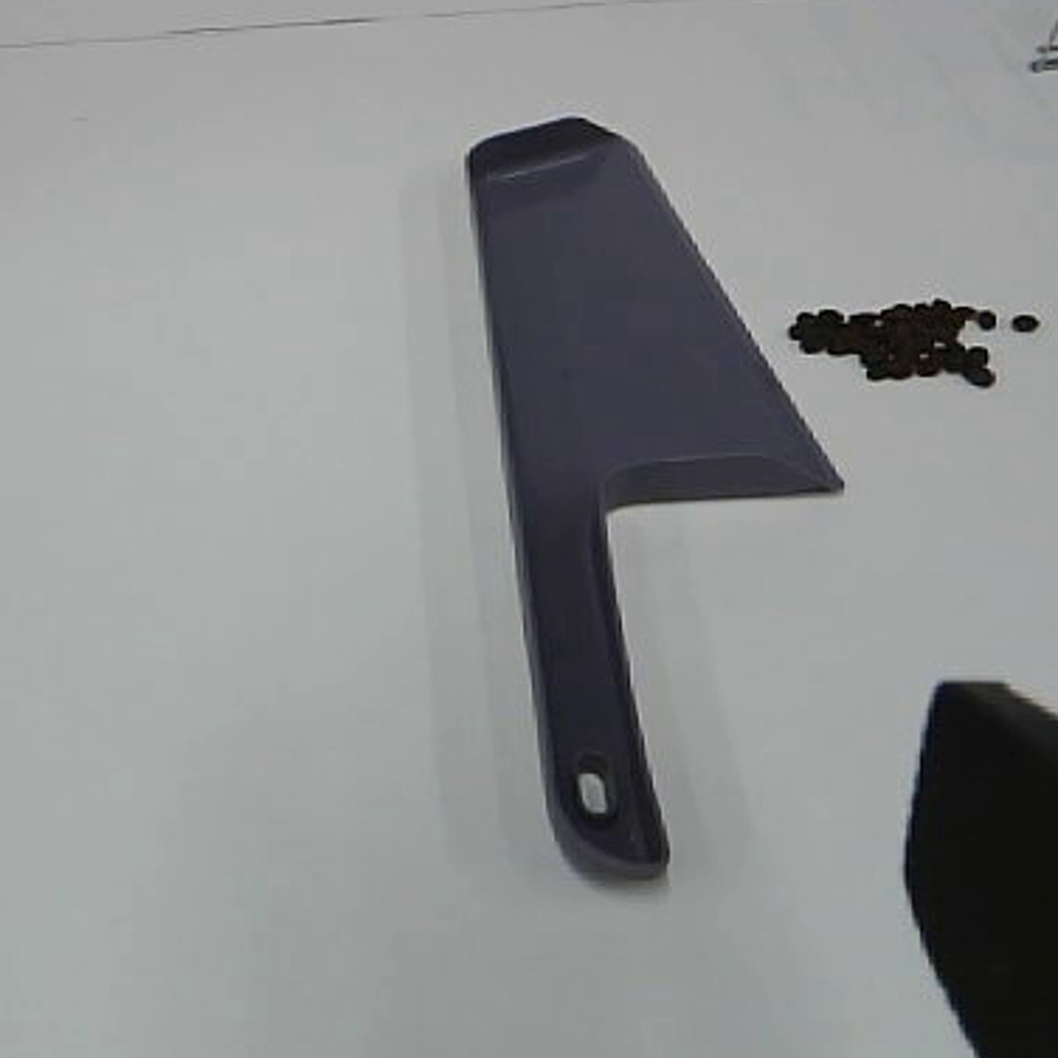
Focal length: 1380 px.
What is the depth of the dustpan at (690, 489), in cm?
49.5
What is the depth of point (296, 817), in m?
0.40
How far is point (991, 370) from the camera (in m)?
0.53
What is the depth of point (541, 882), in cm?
38.8
